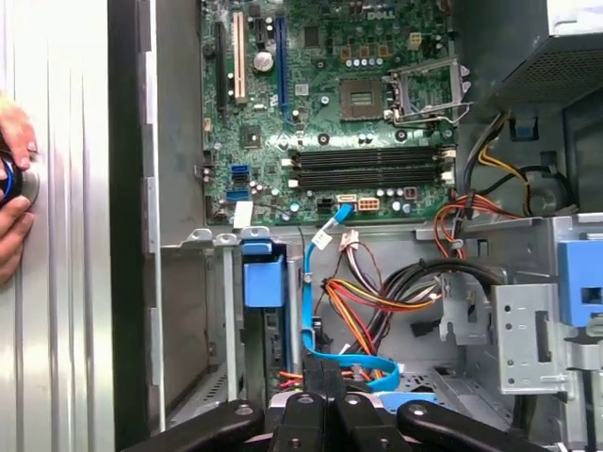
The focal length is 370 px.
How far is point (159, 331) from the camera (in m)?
0.21
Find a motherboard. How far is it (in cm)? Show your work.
Pixel: (332, 98)
Edges: (203, 112), (461, 112)
Span in the image = 461 − 203 = 258 px
Real span ≈ 24.7 cm
Distance = focal length × real span / span in the image = 370 × 24.7 / 258 = 35.4 cm
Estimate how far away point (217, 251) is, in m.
0.38
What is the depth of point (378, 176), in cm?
35.3
